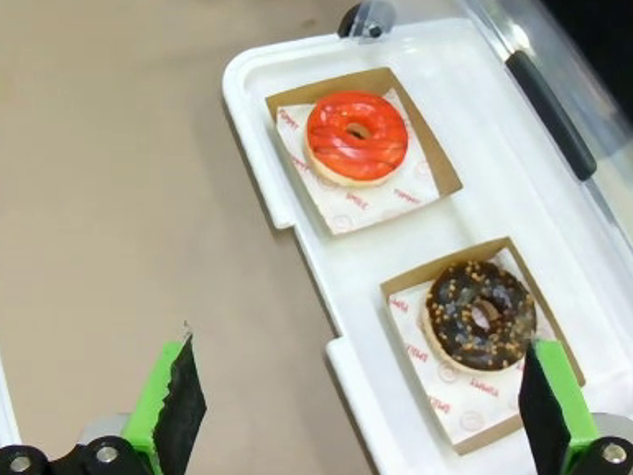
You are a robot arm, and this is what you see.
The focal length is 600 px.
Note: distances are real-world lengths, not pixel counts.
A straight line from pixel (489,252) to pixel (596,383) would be 15.5cm long.
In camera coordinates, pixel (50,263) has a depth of 44.7cm.
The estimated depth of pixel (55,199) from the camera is 46.9cm.
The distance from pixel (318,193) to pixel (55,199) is 22.4cm.
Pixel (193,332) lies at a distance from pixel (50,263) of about 13.0cm.
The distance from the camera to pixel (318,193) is 49.2cm.
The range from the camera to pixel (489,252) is 48.1cm.
